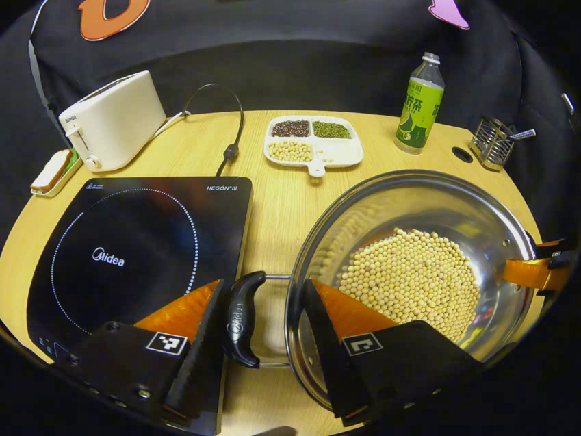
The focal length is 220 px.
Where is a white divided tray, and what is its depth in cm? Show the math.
Position in the image: (313, 143)
Edges: (263, 146), (361, 146)
Size in pixels = 361 − 263 = 98 px
Physical size ≈ 15.0 cm
Depth = focal length × physical size / size in pixels = 220 × 15.0 / 98 = 33.7 cm
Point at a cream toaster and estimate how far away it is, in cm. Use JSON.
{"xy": [112, 120], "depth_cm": 26.7}
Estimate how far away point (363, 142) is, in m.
0.33
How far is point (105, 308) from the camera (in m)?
0.12
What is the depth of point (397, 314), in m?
0.14
